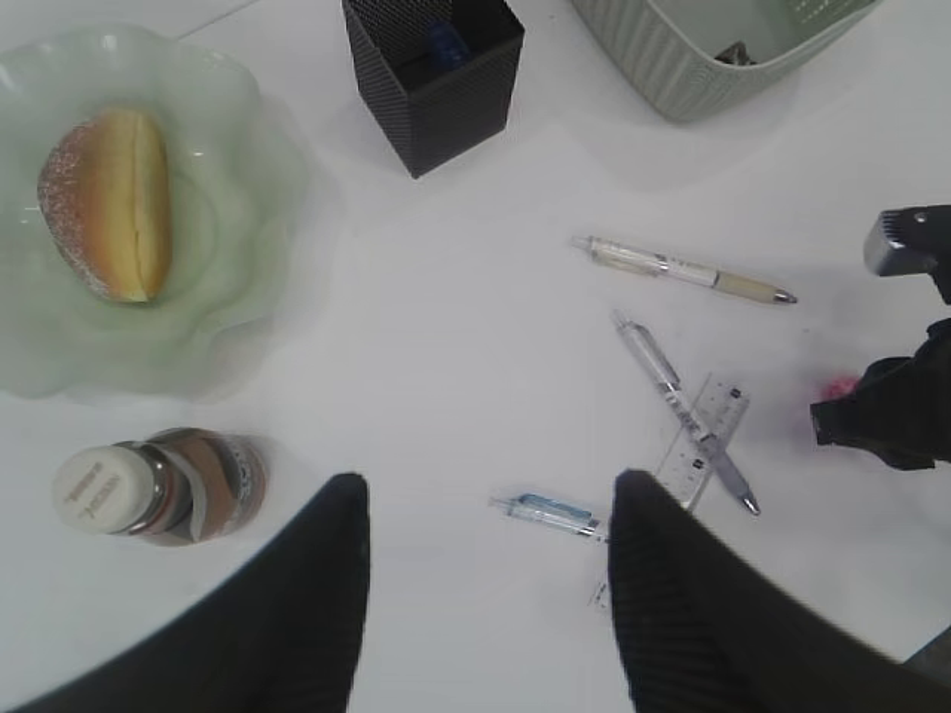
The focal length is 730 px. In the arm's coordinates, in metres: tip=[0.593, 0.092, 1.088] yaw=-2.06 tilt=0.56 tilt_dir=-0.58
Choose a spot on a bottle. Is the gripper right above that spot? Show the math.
Bottle: pixel (183, 486)
Spot straight below the gripper: (452, 489)
Offset right in the picture ≈ -0.116 m
Offset up in the picture ≈ 0.003 m
Picture right, in the arm's axes = (cos(yaw), sin(yaw)) = (cos(-2.06), sin(-2.06)) = (-0.470, -0.883)
Picture up, in the arm's axes = (-sin(yaw), cos(yaw)) = (0.883, -0.470)
Move = offset right * picture right + offset up * picture up = -0.116 * (-0.470, -0.883) + 0.003 * (0.883, -0.470) = (0.057, 0.101) m
Target = tip + move = (0.593, 0.092) + (0.057, 0.101) = (0.650, 0.193) m
Length of the move = sqrt(0.057^2 + 0.101^2) = 0.116 m
Lined up (within 0.02 m)? 0.116 >= 0.02, so no
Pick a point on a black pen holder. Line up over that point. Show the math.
Black pen holder: pixel (434, 110)
Spot straight below the gripper: (452, 489)
Offset right in the picture ≈ -0.014 m
Offset up in the picture ≈ 0.201 m
Picture right, in the arm's axes = (cos(yaw), sin(yaw)) = (cos(-2.06), sin(-2.06)) = (-0.470, -0.883)
Picture up, in the arm's axes = (-sin(yaw), cos(yaw)) = (0.883, -0.470)
Move = offset right * picture right + offset up * picture up = -0.014 * (-0.470, -0.883) + 0.201 * (0.883, -0.470) = (0.184, -0.082) m
Target = tip + move = (0.593, 0.092) + (0.184, -0.082) = (0.777, 0.010) m
Length of the move = sqrt(0.184^2 + (-0.082)^2) = 0.201 m
Lined up before the move (within 0.02 m)? 0.201 >= 0.02, so no
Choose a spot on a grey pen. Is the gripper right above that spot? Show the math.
Grey pen: pixel (642, 345)
Spot straight below the gripper: (452, 489)
Offset right in the picture ≈ 0.116 m
Offset up in the picture ≈ 0.088 m
Picture right, in the arm's axes = (cos(yaw), sin(yaw)) = (cos(-2.06), sin(-2.06)) = (-0.470, -0.883)
Picture up, in the arm's axes = (-sin(yaw), cos(yaw)) = (0.883, -0.470)
Move = offset right * picture right + offset up * picture up = 0.116 * (-0.470, -0.883) + 0.088 * (0.883, -0.470) = (0.023, -0.144) m
Target = tip + move = (0.593, 0.092) + (0.023, -0.144) = (0.616, -0.052) m
Length of the move = sqrt(0.023^2 + (-0.144)^2) = 0.146 m
Lined up (within 0.02 m)? 0.146 >= 0.02, so no
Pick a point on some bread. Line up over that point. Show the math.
Bread: pixel (104, 178)
Spot straight below the gripper: (452, 489)
Offset right in the picture ≈ -0.191 m
Offset up in the picture ≈ 0.166 m
Picture right, in the arm's axes = (cos(yaw), sin(yaw)) = (cos(-2.06), sin(-2.06)) = (-0.470, -0.883)
Picture up, in the arm's axes = (-sin(yaw), cos(yaw)) = (0.883, -0.470)
Move = offset right * picture right + offset up * picture up = -0.191 * (-0.470, -0.883) + 0.166 * (0.883, -0.470) = (0.236, 0.091) m
Target = tip + move = (0.593, 0.092) + (0.236, 0.091) = (0.829, 0.183) m
Length of the move = sqrt(0.236^2 + 0.091^2) = 0.253 m
Lined up before the move (within 0.02 m)? 0.253 >= 0.02, so no
